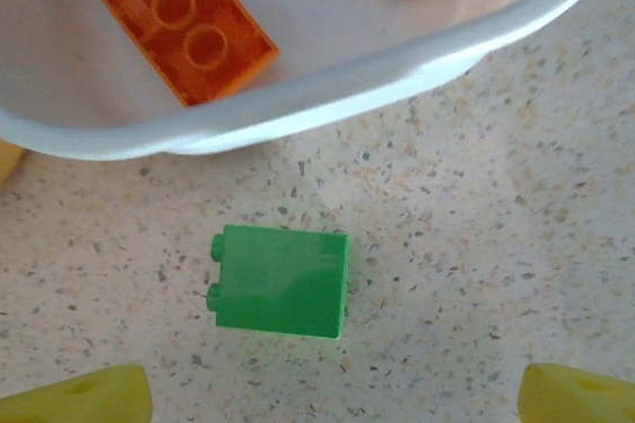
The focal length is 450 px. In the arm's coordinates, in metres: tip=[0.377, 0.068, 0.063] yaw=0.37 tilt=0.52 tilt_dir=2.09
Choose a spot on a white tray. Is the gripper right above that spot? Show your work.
White tray: pixel (416, 63)
Where the gripper would land: (346, 336)
Offset right in the image ~ 0.018 m
Offset up in the image ~ 0.065 m
Image right, in the arm's axes = (cos(yaw), sin(yaw)) = (cos(0.37), sin(0.37)) = (0.932, 0.362)
Image up, in the arm's axes = (-sin(yaw), cos(yaw)) = (-0.362, 0.932)
Move = offset right * image right + offset up * image up = 0.018 * (0.932, 0.362) + 0.065 * (-0.362, 0.932) = (-0.007, 0.067) m
Goal = tip + move = (0.377, 0.068) + (-0.007, 0.067) = (0.370, 0.135) m
Distance to move = sqrt((-0.007)**2 + 0.067**2) = 0.067 m
Lined up (within 0.02 m)? 0.067 >= 0.02, so no
